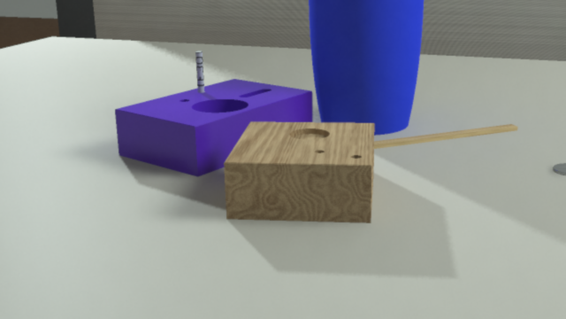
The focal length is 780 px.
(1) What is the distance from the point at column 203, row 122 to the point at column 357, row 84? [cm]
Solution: 13.7 cm
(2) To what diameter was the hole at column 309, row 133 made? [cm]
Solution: 2.6 cm
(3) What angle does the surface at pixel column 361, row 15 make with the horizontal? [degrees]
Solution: 89°
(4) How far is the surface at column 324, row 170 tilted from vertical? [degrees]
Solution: 0°
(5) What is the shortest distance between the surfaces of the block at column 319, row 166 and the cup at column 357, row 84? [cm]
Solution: 8.5 cm
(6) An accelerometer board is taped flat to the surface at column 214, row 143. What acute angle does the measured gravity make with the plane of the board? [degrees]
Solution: 0°
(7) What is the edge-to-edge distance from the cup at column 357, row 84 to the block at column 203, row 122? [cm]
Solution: 1.1 cm
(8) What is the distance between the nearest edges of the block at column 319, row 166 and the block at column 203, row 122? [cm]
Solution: 2.1 cm
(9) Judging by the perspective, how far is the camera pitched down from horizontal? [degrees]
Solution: 18°
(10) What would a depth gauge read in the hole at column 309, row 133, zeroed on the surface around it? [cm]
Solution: 0.4 cm
